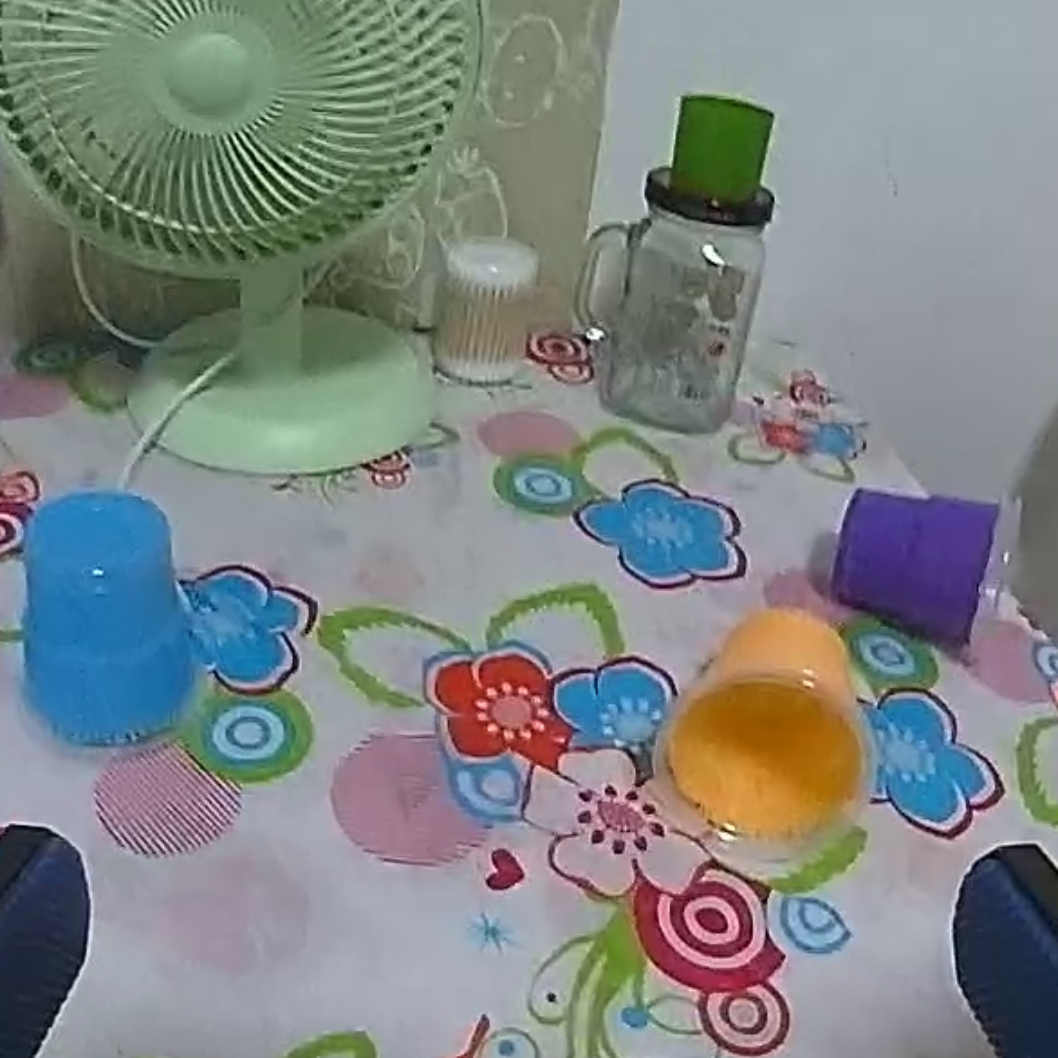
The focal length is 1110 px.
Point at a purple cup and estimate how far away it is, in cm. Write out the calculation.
Location: (919, 558)
Opposite edges: (893, 626), (924, 496)
Size in the image = sqrt((924 - 893)**2 + (626 - 496)**2) = 134 px
Real size ~ 6.2 cm
Depth = focal length * real size / size in the image = 1110 * 6.2 / 134 = 51.4 cm
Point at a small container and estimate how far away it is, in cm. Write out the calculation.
Location: (490, 309)
Opposite edges: (478, 382), (501, 236)
Size in the image = sqrt((501 - 478)**2 + (382 - 236)**2) = 148 px
Real size ~ 8.9 cm
Depth = focal length * real size / size in the image = 1110 * 8.9 / 148 = 66.8 cm
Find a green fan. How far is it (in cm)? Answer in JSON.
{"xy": [232, 132], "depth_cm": 42.2}
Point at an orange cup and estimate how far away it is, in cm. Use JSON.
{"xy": [768, 744], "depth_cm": 39.2}
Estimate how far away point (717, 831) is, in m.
0.394
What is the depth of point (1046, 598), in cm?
102.9
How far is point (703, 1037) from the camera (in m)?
0.320
